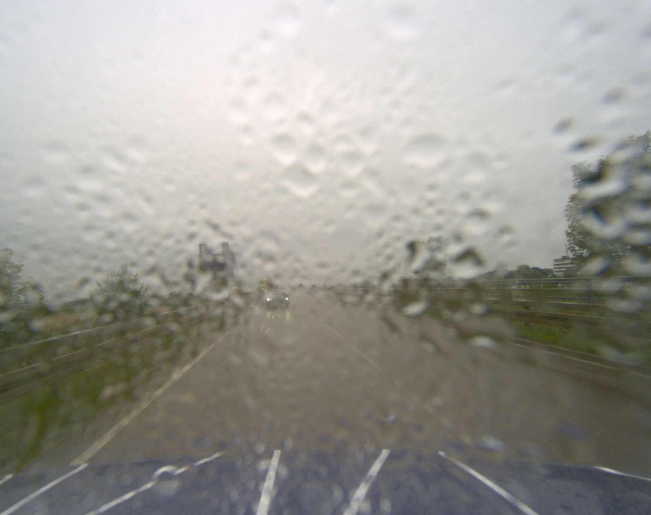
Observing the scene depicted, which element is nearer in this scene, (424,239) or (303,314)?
(303,314)

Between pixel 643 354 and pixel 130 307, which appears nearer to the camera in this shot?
pixel 643 354

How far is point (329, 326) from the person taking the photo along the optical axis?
12522 millimetres

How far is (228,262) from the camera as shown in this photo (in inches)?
1014

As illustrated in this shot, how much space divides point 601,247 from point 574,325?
9.73 meters

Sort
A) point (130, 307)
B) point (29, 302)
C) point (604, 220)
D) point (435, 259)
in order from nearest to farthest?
1. point (29, 302)
2. point (604, 220)
3. point (130, 307)
4. point (435, 259)

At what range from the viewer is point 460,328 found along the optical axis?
11.0 meters

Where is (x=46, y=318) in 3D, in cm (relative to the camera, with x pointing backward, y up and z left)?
(-965, -206, 965)

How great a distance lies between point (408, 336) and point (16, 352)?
11.3 m

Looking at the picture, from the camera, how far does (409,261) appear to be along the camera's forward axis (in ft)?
118

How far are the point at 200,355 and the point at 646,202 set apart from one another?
15825 millimetres

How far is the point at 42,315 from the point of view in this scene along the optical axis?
27.6 feet

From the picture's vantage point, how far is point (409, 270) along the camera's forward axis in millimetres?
34927

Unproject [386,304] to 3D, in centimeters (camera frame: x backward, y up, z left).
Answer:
(-2088, -299, -370)

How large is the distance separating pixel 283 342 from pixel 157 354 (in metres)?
3.63

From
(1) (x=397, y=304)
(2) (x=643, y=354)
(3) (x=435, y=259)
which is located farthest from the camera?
(3) (x=435, y=259)

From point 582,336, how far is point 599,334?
838mm

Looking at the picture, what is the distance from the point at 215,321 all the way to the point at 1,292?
712 centimetres

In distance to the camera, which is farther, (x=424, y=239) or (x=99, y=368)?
(x=424, y=239)

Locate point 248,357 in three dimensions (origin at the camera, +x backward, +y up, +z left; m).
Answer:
(-7.37, -2.40, 1.88)

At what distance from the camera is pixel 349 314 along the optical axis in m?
17.2

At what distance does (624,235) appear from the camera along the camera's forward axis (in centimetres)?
1412

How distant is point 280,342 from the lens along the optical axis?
360 inches
